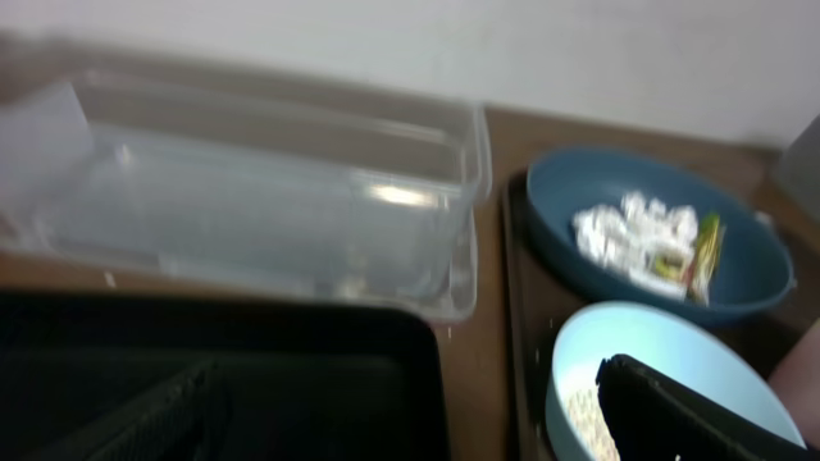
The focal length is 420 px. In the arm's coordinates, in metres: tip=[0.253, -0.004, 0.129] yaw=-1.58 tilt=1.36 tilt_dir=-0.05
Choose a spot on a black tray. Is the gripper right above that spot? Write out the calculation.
Black tray: pixel (256, 372)
Going straight down, the gripper lands: below the picture
Error right in the picture ≈ -0.066 m
Error up in the picture ≈ 0.080 m
Picture right, in the arm's axes = (cos(yaw), sin(yaw)) = (cos(-1.58), sin(-1.58)) = (-0.009, -1.000)
Picture up, in the arm's axes = (-sin(yaw), cos(yaw)) = (1.000, -0.009)
Move = error right × picture right + error up × picture up = -0.066 × (-0.009, -1.000) + 0.080 × (1.000, -0.009) = (0.081, 0.065) m
New position = tip + move = (0.253, -0.004) + (0.081, 0.065) = (0.334, 0.061) m
Length of the move = √(0.081² + 0.065²) = 0.104 m
Lined up (within 0.02 m)? 0.104 ≥ 0.02, so no
